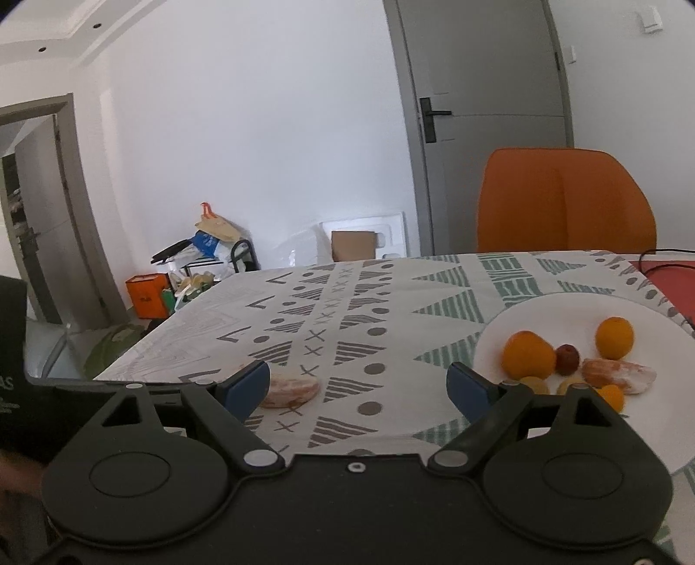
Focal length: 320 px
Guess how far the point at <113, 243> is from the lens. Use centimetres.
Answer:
208.6 cm.
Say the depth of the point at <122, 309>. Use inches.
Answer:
88.0 in.
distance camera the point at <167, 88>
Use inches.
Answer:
61.9 in.
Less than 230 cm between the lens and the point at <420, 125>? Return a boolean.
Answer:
True
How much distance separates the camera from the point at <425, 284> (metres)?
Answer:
0.410 m.
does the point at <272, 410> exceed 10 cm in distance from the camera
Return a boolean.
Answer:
True
